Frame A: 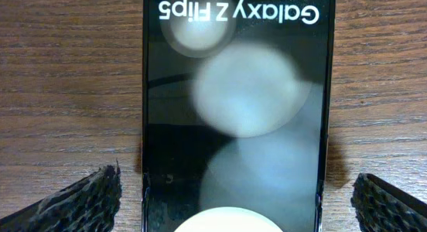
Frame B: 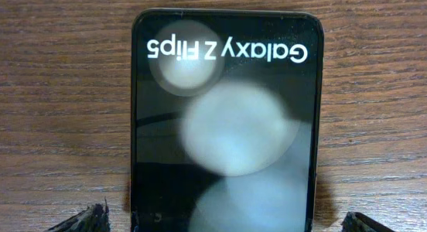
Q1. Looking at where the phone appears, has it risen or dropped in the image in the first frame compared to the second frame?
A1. Risen

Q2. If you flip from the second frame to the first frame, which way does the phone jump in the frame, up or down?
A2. Up

